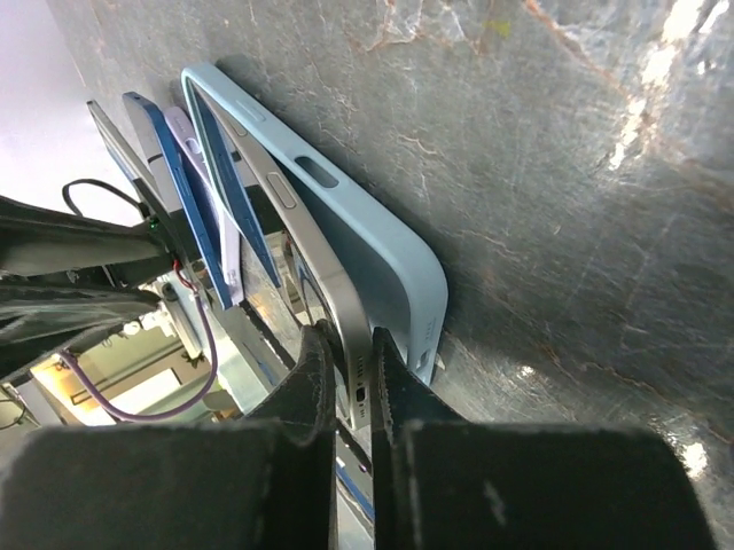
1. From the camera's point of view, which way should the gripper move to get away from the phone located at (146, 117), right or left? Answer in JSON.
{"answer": "right"}
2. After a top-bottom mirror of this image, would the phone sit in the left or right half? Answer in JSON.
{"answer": "left"}
